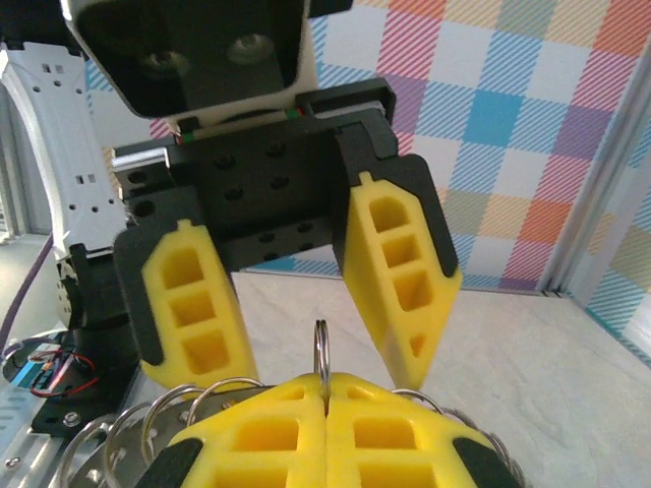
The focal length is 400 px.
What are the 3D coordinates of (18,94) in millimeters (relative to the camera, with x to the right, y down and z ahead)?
(-264, -132, 346)

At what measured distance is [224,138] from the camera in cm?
12.8

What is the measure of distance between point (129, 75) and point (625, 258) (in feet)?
2.767

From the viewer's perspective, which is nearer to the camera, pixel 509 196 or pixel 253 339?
pixel 253 339

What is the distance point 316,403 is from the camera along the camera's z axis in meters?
0.075

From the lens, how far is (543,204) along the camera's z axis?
2.529 ft

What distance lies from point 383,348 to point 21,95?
392 millimetres

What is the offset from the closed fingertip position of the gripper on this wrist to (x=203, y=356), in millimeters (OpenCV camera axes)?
(-33, -5, 16)

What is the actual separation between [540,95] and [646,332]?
0.429 meters

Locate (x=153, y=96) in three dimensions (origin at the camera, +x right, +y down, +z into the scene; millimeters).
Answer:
(-40, -35, 94)

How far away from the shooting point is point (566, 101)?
684 millimetres

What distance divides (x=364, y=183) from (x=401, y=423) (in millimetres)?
73

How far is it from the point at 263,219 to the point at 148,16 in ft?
0.282

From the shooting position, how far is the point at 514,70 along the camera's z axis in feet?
2.142

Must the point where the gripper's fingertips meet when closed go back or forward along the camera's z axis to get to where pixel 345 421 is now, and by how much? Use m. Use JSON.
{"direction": "back", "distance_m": 0.024}

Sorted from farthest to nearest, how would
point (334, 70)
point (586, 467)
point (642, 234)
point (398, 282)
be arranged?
point (642, 234) → point (334, 70) → point (586, 467) → point (398, 282)

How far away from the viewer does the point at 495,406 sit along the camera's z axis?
0.478 metres

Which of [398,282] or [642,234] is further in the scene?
[642,234]

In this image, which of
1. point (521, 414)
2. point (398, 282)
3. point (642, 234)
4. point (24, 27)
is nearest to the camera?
point (398, 282)

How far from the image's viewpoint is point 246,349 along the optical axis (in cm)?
11.1

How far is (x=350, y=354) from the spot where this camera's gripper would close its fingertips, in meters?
0.448

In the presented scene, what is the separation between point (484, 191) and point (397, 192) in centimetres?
69.0

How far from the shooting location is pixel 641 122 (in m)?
0.684

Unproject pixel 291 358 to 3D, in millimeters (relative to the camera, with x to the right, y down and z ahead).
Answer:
(-37, 142, 501)

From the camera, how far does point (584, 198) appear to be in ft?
2.512

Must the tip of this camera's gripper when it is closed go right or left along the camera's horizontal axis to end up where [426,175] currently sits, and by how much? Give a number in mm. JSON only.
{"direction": "right", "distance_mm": 32}
